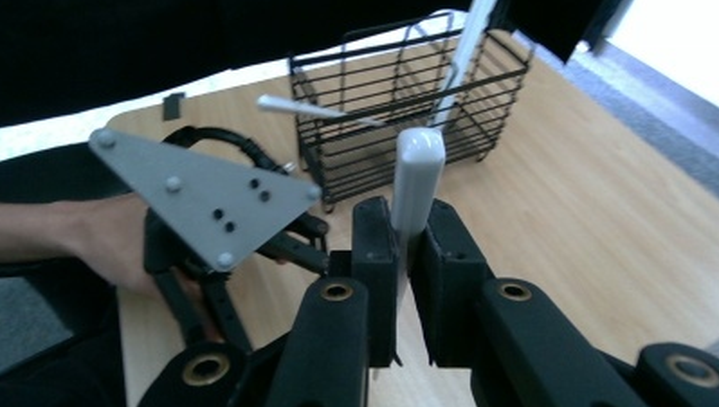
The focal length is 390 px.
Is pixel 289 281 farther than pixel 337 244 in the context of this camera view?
No

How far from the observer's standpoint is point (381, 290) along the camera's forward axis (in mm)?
78

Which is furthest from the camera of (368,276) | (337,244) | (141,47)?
(141,47)

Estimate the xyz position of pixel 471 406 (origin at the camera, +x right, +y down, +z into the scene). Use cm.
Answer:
(8.4, 15.2, 28.9)

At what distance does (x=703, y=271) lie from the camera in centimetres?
36.5

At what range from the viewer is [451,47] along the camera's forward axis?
59.7cm

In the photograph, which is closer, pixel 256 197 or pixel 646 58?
pixel 256 197

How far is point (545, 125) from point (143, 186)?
471 mm

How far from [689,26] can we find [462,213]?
1678 millimetres

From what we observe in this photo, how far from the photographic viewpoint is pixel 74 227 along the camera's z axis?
249mm

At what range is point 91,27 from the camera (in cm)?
98.4

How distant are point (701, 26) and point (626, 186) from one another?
1.506 metres

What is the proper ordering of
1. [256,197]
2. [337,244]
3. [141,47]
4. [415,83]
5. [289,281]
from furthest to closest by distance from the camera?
[141,47], [415,83], [337,244], [289,281], [256,197]

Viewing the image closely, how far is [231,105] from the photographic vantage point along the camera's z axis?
1.633 ft

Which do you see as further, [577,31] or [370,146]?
[577,31]

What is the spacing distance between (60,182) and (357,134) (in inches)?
11.71

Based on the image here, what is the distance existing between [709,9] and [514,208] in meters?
1.616

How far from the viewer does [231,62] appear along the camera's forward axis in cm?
127.7

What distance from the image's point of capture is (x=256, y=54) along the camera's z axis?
4.304ft

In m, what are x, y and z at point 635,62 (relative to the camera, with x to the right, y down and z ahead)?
(1.173, -0.602, 1.640)

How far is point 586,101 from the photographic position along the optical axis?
0.523 metres

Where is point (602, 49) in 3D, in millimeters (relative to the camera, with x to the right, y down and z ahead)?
(1099, -696, 1745)

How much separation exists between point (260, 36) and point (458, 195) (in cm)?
109.2
